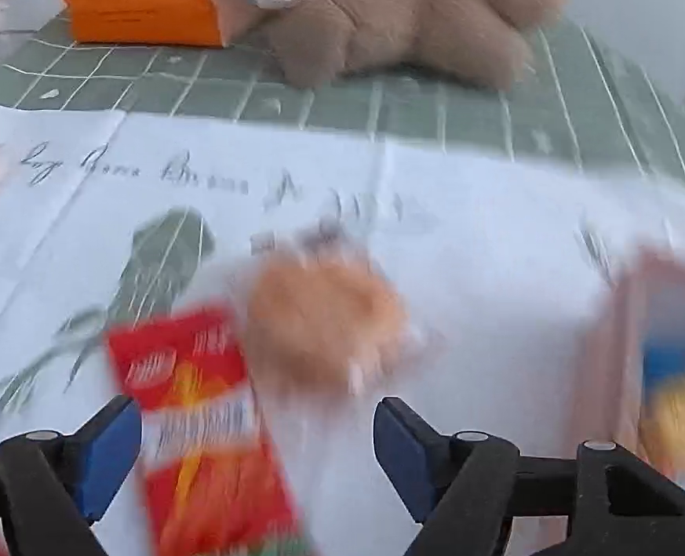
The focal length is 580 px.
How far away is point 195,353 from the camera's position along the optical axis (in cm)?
25.8

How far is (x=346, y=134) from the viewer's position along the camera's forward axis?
0.379 meters

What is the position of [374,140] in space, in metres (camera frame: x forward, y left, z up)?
(0.376, -0.022, 0.089)

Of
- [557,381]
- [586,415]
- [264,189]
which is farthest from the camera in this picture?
[264,189]

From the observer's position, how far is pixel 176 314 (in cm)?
27.4

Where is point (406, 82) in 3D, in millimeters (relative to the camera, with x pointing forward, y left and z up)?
(423, -51, 146)

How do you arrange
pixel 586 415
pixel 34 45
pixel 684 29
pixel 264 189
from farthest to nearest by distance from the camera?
pixel 684 29 → pixel 34 45 → pixel 264 189 → pixel 586 415

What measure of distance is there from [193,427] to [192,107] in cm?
24.9

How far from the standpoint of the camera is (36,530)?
0.198 feet

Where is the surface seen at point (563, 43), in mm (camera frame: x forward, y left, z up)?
(490, -213, 214)

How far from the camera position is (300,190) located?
1.127 feet

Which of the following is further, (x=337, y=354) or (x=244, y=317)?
(x=244, y=317)

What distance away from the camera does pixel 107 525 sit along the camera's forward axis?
0.213 meters

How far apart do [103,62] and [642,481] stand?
19.06 inches

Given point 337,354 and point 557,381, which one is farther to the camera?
point 557,381

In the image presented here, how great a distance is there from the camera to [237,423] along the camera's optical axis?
0.780 feet

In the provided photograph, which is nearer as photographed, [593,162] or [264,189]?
[264,189]

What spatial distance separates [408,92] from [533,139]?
0.098 metres

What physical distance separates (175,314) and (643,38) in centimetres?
124.0

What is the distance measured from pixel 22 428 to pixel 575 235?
12.44 inches

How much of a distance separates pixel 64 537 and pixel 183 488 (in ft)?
0.554

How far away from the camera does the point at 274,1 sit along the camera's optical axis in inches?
14.20

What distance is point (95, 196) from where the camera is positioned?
33.4 cm
